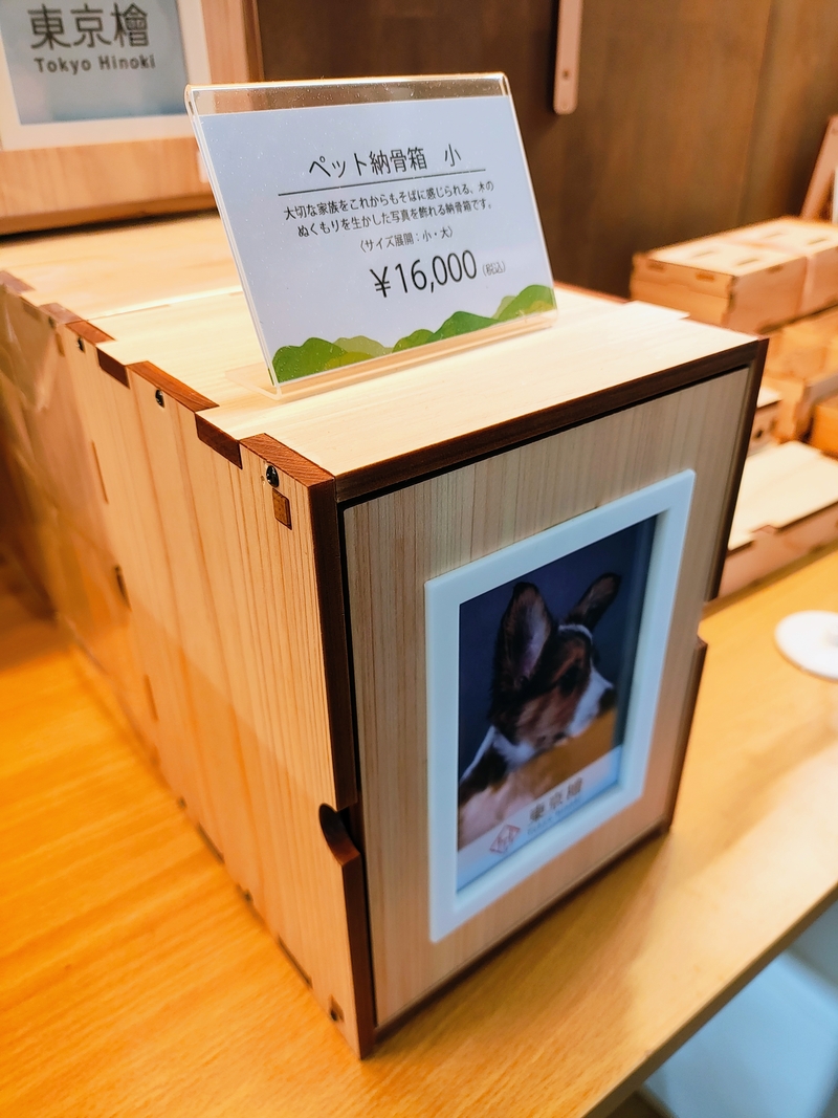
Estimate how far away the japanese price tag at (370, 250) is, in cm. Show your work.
Opposite edges: (280, 82), (363, 368)
Actual size ≈ 7.9 cm
Apparent size = √((363 − 280)² + (368 − 82)²) = 298 px
Focal length ≈ 810 px
Depth = focal length × actual size / apparent size = 810 × 7.9 / 298 = 21.5 cm
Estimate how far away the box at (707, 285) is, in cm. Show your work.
Opposite edges: (633, 261), (801, 300)
Actual size ≈ 14.9 cm
Apparent size = √((801 − 633)² + (300 − 261)²) = 172 px
Depth = focal length × actual size / apparent size = 810 × 14.9 / 172 = 70.2 cm
